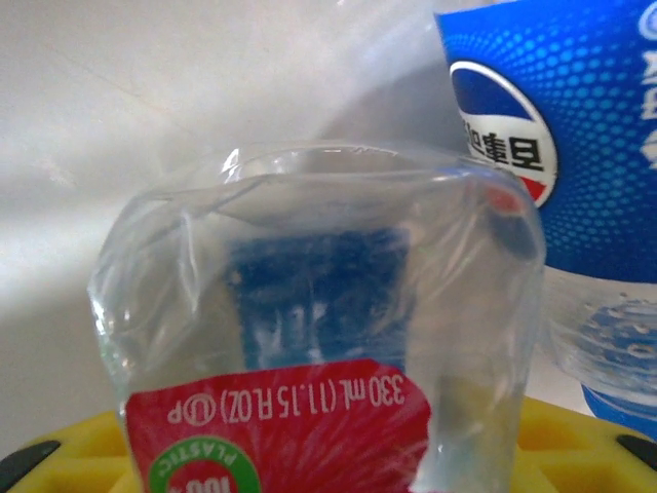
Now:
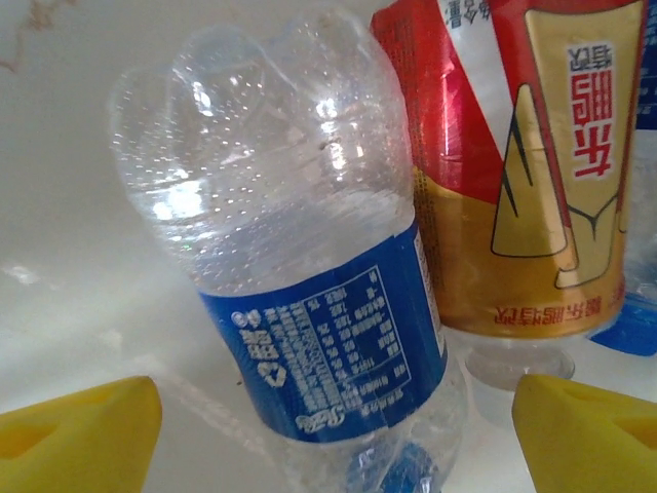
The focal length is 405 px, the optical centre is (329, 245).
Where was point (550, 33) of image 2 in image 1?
out of view
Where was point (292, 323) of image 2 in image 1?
out of view
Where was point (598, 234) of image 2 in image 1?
out of view
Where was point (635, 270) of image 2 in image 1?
out of view
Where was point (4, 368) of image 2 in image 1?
[108, 151]
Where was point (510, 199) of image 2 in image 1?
out of view
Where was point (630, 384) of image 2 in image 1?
out of view
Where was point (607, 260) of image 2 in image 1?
out of view
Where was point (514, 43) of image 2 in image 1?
out of view
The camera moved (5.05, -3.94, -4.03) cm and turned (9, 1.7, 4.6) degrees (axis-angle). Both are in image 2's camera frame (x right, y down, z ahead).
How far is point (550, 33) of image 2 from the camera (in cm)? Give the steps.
In image 1: out of view, so can't triangulate
Depth by eye ~ 8.2 cm
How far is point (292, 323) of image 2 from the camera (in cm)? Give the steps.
In image 1: out of view, so can't triangulate
Depth by eye ~ 7.8 cm
